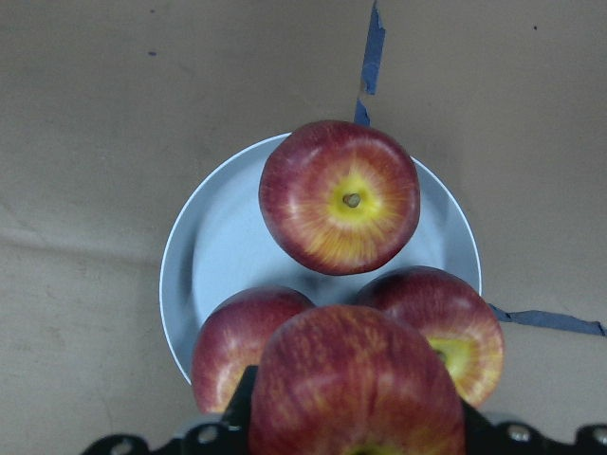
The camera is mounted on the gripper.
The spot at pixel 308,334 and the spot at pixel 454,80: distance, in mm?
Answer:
204 mm
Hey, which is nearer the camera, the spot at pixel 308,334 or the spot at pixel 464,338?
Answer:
the spot at pixel 308,334
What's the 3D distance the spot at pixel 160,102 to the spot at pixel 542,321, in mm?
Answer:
271 mm
